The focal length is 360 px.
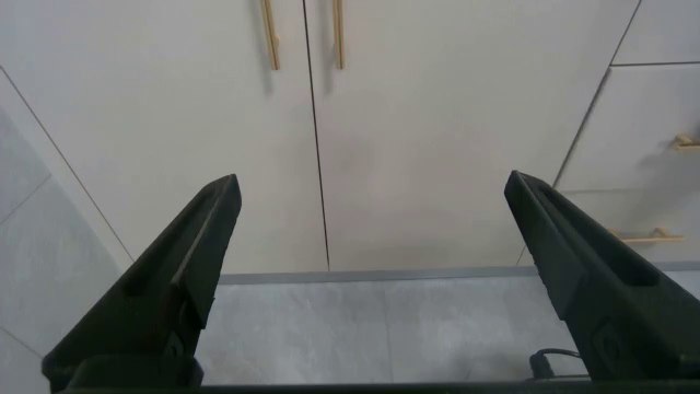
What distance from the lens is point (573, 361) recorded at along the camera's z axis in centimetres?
71.3

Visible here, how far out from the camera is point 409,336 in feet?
2.521

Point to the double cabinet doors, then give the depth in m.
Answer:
(316,130), 0.534 m

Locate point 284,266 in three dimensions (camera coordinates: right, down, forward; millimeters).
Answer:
(-126, 135, 750)

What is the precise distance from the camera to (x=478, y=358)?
2.393ft

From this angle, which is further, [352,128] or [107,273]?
[107,273]

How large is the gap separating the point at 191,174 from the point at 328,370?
1.523ft

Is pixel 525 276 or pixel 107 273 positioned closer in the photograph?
pixel 107 273

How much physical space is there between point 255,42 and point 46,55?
26.9 centimetres

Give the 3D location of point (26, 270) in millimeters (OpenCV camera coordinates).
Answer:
(-484, 104, 542)

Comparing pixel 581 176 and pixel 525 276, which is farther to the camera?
pixel 525 276

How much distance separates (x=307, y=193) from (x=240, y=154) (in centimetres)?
12.8

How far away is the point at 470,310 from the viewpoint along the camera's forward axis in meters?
0.806

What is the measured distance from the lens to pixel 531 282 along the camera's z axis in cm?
85.5

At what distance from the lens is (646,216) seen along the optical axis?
0.661 m

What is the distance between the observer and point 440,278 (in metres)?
0.867

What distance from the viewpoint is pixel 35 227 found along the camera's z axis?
557mm

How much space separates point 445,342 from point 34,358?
28.65 inches
